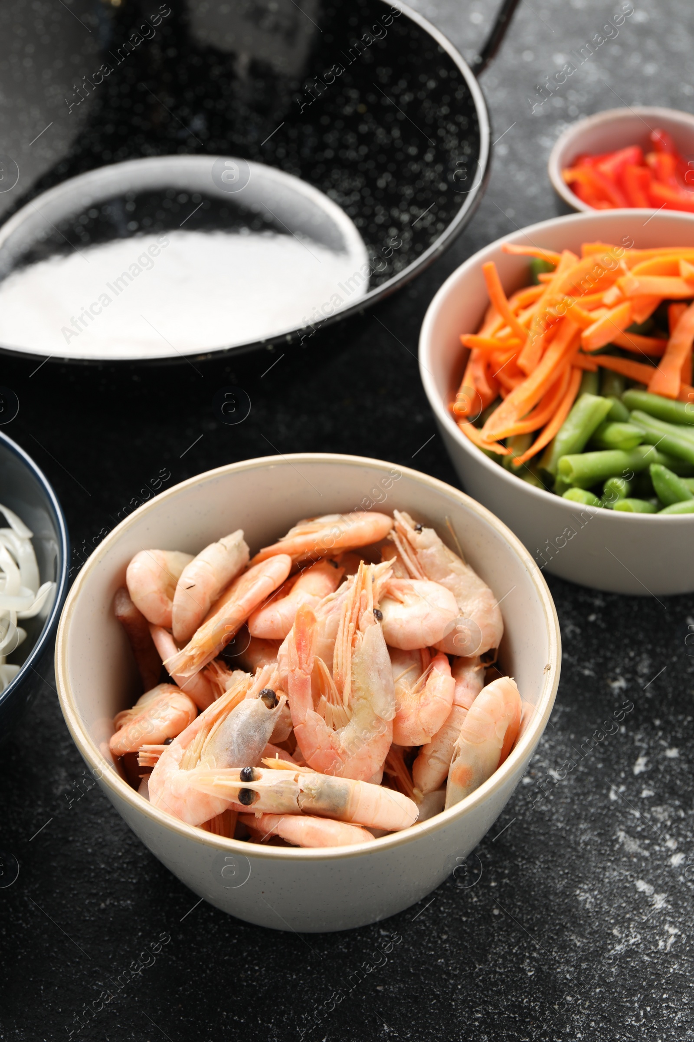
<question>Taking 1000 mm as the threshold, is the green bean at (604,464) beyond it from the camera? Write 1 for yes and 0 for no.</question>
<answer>0</answer>
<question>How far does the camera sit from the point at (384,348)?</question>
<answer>Close to 55.1 cm.</answer>
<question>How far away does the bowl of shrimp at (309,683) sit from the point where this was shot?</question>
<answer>Roughly 37.2 cm.</answer>
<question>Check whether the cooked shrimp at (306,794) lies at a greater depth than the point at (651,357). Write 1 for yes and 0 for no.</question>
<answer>0</answer>
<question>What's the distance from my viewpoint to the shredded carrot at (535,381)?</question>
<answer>About 46.0 cm.</answer>
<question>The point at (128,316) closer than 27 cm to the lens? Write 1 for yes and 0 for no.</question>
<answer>0</answer>
